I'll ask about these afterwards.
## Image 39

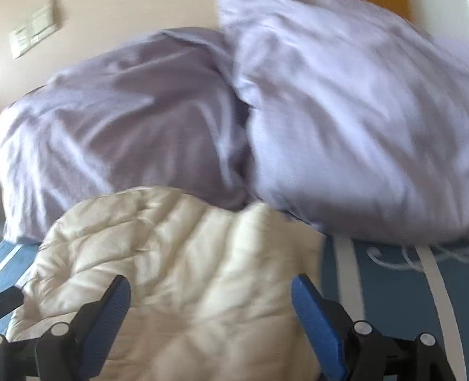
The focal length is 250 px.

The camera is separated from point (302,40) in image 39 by 0.26 m.
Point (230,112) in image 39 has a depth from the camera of 0.34 m.
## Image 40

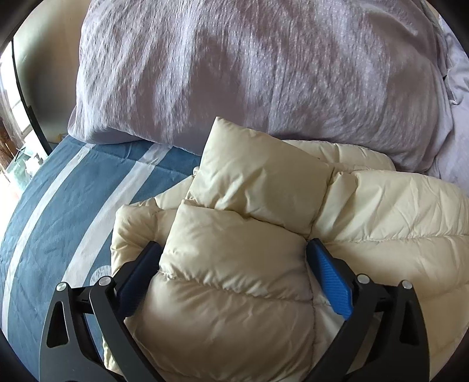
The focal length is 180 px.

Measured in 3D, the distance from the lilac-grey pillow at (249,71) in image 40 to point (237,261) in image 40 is 0.12 m.
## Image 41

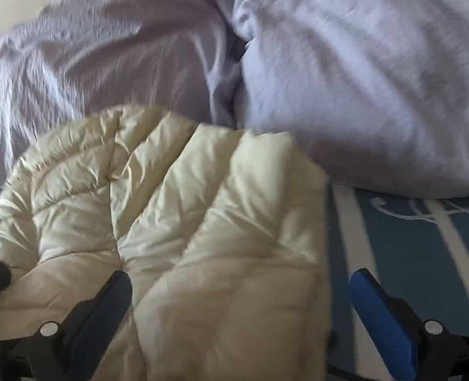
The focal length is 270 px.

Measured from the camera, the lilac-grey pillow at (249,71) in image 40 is 0.11 m away.
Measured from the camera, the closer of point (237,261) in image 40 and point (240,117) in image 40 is point (237,261) in image 40.
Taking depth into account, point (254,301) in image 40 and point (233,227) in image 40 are 0.04 m apart.
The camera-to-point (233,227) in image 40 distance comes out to 0.08 m.
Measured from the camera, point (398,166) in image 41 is 0.26 m away.
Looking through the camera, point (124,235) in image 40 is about 0.09 m away.
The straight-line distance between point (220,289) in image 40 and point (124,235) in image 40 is 0.07 m.
